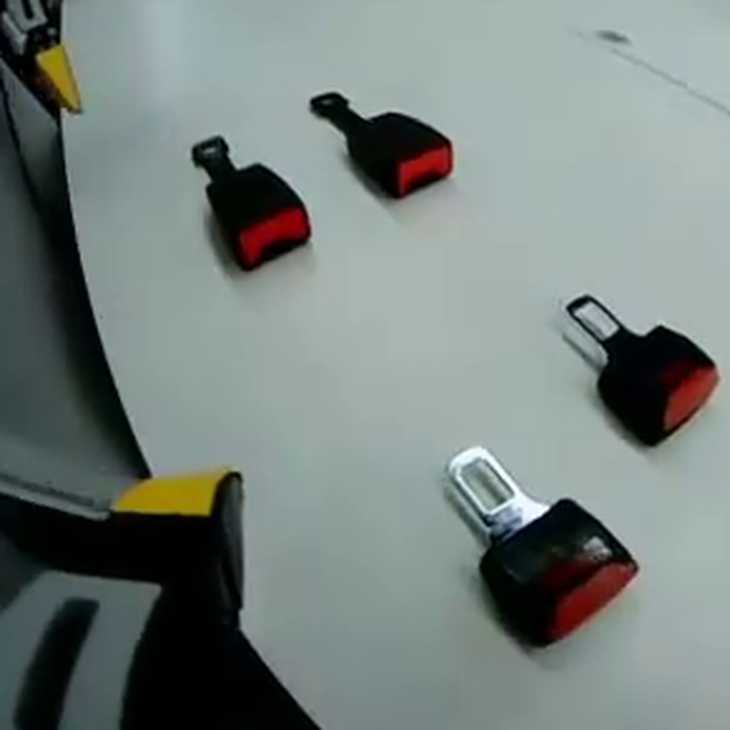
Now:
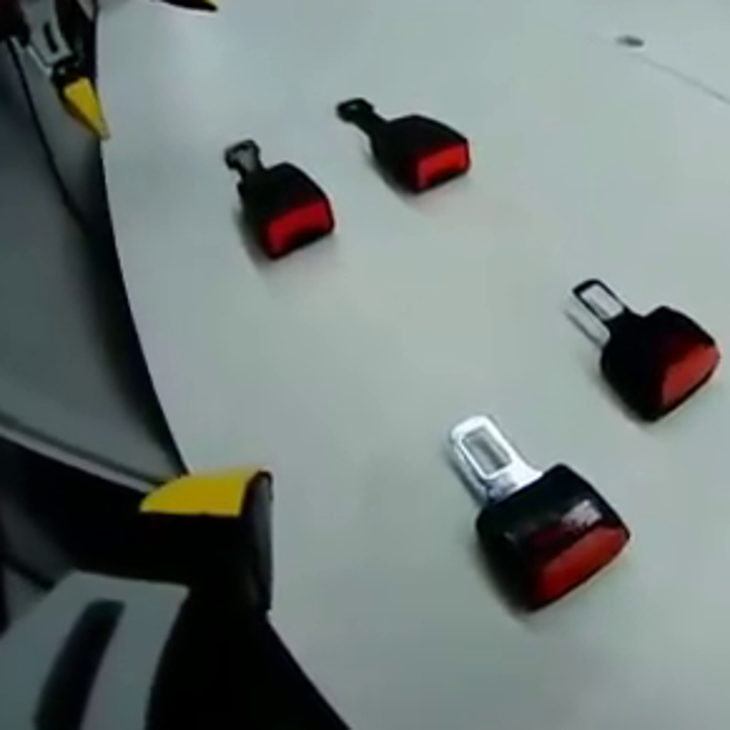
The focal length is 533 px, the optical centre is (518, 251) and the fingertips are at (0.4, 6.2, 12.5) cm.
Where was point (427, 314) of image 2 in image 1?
[413, 333]
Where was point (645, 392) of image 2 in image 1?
[647, 417]
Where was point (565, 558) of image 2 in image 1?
[575, 595]
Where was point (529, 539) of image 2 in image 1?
[537, 578]
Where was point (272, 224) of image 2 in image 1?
[245, 233]
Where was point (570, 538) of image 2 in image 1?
[581, 576]
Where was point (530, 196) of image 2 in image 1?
[515, 203]
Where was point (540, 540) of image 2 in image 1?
[549, 579]
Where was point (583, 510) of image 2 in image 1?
[593, 547]
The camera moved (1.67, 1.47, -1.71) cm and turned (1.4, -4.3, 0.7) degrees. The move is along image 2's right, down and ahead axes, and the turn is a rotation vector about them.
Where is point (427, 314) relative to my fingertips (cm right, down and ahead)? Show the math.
Same point in image 1: (413, 333)
Lens distortion: small
Corrected for the turn = (413, 333) rotated by (-1.4, 4.3, -0.7) degrees = (455, 346)
Disparity in y = 346 - 314 = 32 px
Pixels from centre = 346 - 251 = 95 px
Depth = (focal length * move down - pixels from centre * move ahead) / disparity = (533 * 1.47 - 95 * (-1.71)) / 32 = (783.51 - (-162.45)) / 32 = 945.96 / 32 = 29.6 cm
Right of the camera = (x - centre x) * depth / focal length = (427 - 518) * 29.6 / 533 = -5.1 cm
Down from the camera = (y - centre y) * depth / focal length = (314 - 251) * 29.6 / 533 = 3.5 cm
From the fingertips = (right, down, depth) - fingertips = (-5.1, 3.5, 29.6) - (0.4, 6.2, 12.5) = (-5.5, -2.7, 17.1) cm
Would closing now pinch that exact spot? no
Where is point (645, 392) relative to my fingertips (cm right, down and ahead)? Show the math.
Same point in image 1: (647, 417)
Lens distortion: small
Corrected for the turn = (647, 417) rotated by (-1.4, 4.3, -0.7) degrees = (694, 433)
Disparity in x = 694 - 645 = 49 px
Pixels from centre = 694 - 518 = 176 px
Depth = (focal length * move right - pixels from centre * move ahead) / disparity = (533 * 1.67 - 176 * (-1.71)) / 49 = (890.11 - (-300.96)) / 49 = 1191.07 / 49 = 24.3 cm
Right of the camera ≈ 6.1 cm
Down from the camera ≈ 6.7 cm
From the fingertips = (right, down, depth) - fingertips = (6.1, 6.7, 24.3) - (0.4, 6.2, 12.5) = (5.7, 0.5, 11.8) cm
Would closing now pinch that exact spot? no
